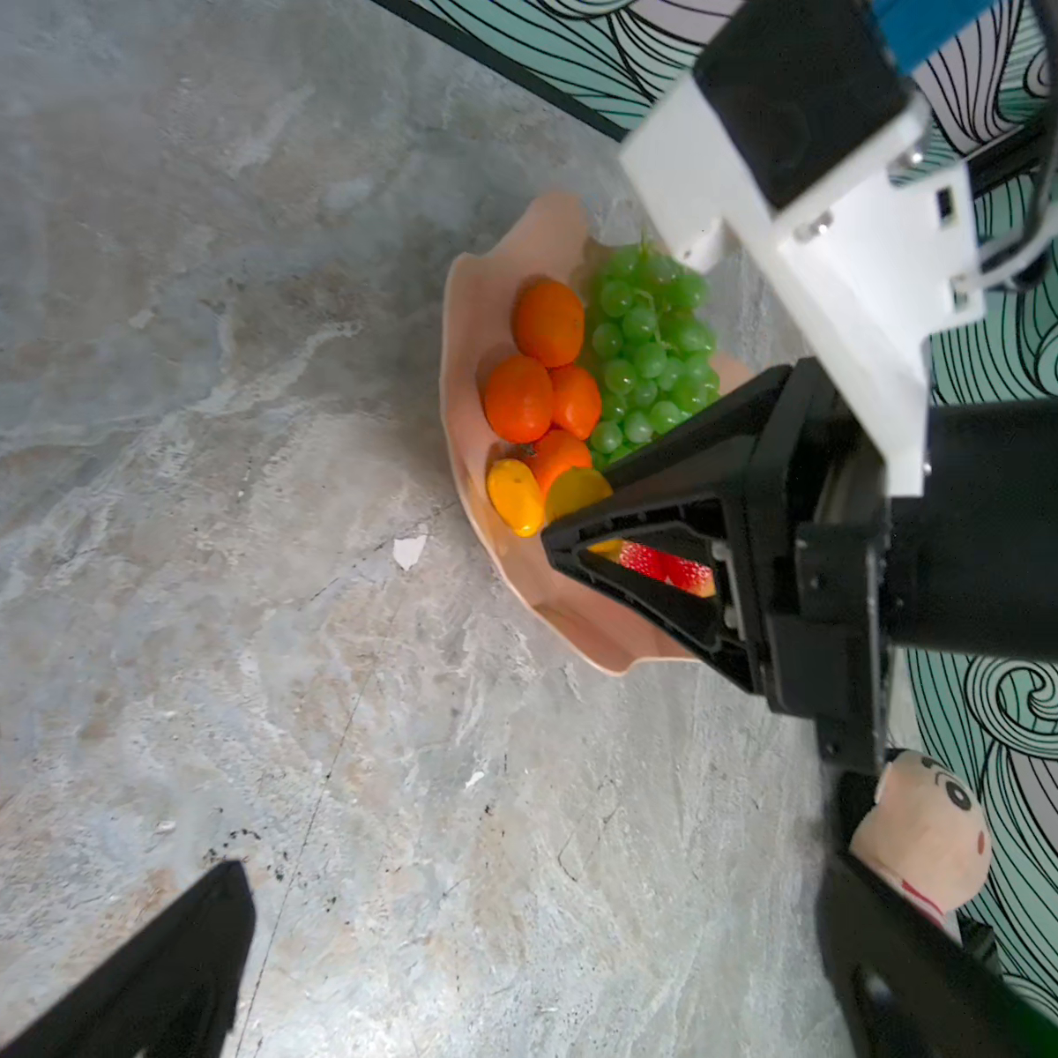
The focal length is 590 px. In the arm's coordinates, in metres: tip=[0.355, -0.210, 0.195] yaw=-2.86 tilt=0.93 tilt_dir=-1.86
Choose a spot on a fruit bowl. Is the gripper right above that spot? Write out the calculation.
Fruit bowl: at (468, 310)
Going straight down, the gripper lands at: (257, 791)
Offset right in the picture ≈ 0.060 m
Offset up in the picture ≈ 0.204 m
Picture right, in the arm's axes = (cos(yaw), sin(yaw)) = (cos(-2.86), sin(-2.86)) = (-0.961, -0.278)
Picture up, in the arm's axes = (-sin(yaw), cos(yaw)) = (0.278, -0.961)
Move = offset right × picture right + offset up × picture up = 0.060 × (-0.961, -0.278) + 0.204 × (0.278, -0.961) = (-0.001, -0.213) m
Goal = tip + move = (0.355, -0.210) + (-0.001, -0.213) = (0.354, -0.423) m
Length of the move = √((-0.001)² + (-0.213)²) = 0.213 m
Lined up (within 0.02 m)? 0.213 ≥ 0.02, so no
